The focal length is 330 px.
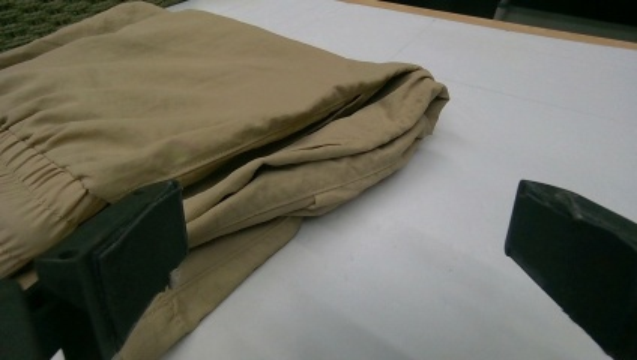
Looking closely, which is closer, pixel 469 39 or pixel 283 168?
pixel 283 168

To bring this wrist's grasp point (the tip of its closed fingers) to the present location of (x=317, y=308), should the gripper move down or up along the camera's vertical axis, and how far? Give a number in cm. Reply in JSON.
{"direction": "down", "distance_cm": 4.8}

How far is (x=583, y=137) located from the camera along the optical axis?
0.218 meters

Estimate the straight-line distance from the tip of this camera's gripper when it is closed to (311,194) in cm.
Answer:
4.9

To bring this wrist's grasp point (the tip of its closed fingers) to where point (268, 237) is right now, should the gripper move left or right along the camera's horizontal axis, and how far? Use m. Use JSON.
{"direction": "left", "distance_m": 0.033}

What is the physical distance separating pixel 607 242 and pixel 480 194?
125 millimetres

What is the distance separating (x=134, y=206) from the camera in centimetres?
6.9

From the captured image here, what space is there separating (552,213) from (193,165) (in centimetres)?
14.7

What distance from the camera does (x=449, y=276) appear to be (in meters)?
0.147

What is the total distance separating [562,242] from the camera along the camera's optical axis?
0.232 feet

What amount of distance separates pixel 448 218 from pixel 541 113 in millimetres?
138

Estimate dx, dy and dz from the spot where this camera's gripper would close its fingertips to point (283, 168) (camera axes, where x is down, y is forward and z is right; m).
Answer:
(-0.012, 0.048, -0.026)

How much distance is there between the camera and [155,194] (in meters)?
0.074

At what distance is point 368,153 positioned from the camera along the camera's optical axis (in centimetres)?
17.5

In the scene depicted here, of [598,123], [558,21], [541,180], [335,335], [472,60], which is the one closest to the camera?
[335,335]

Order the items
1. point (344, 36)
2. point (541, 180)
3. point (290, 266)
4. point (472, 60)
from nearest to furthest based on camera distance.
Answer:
point (290, 266) → point (541, 180) → point (472, 60) → point (344, 36)

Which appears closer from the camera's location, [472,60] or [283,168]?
[283,168]

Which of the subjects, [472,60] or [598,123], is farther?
[472,60]

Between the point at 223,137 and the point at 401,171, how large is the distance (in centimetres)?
10.4

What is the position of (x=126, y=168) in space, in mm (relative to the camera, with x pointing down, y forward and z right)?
(-5, 158, -93)

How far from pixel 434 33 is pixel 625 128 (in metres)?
0.199

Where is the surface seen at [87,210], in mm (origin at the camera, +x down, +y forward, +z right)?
(15, 152, -108)

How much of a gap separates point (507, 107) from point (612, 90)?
0.320 ft

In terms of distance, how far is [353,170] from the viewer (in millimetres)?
169

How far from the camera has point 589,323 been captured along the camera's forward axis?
6.6cm

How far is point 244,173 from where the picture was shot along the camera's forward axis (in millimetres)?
149

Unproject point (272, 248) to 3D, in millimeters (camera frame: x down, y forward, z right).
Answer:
(33, 157, -22)
